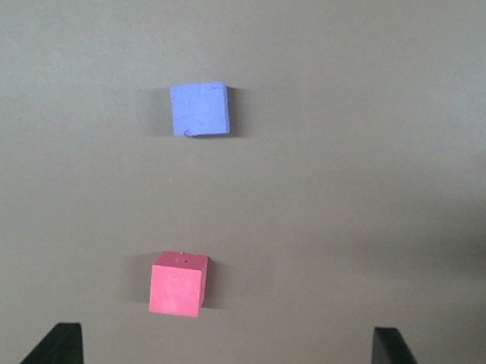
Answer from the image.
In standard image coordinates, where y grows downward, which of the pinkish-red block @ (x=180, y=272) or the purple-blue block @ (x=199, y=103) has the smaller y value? The purple-blue block
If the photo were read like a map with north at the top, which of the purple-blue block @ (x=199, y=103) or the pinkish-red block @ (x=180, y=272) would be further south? The pinkish-red block
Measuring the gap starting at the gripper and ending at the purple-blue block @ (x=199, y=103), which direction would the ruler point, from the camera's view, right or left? Left
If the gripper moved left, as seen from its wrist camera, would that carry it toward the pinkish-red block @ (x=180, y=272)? Yes
